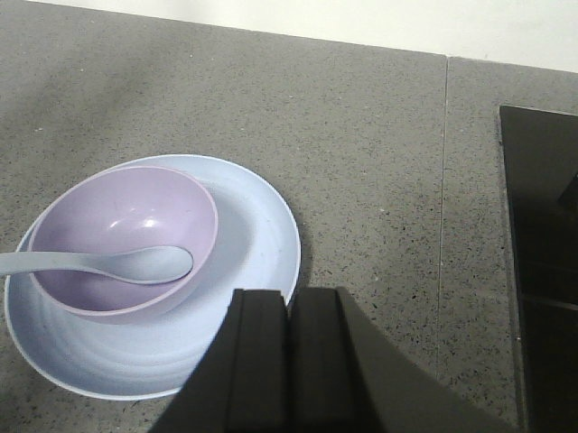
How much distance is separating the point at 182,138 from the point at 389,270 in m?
0.264

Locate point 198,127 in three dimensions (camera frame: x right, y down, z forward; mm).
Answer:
(-102, -84, 505)

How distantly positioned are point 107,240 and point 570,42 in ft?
1.893

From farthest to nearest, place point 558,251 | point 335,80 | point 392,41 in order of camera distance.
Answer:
point 392,41 → point 335,80 → point 558,251

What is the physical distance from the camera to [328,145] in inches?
19.09

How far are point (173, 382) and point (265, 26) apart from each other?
0.511 m

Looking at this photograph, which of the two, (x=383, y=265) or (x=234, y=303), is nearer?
(x=234, y=303)

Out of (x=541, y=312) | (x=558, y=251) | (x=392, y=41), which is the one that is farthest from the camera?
(x=392, y=41)

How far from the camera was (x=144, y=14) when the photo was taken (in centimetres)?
68.2

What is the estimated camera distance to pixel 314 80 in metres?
0.567

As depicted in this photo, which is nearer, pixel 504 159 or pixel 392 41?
pixel 504 159

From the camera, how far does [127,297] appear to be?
0.345 m

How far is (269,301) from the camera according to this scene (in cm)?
10.5

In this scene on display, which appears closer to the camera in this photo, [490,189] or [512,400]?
[512,400]

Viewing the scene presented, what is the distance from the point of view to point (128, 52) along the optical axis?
0.609 metres

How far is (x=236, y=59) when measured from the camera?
0.601m

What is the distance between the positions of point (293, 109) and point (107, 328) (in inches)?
12.34

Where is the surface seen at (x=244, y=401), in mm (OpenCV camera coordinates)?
(-7, 32, 72)

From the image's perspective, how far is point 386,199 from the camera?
0.433 metres

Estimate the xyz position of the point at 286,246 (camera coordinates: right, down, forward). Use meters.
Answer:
(-0.001, 0.037, 0.371)

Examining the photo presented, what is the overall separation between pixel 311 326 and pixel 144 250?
297 millimetres

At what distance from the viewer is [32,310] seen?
0.335 meters

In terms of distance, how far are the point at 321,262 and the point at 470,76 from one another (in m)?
0.350
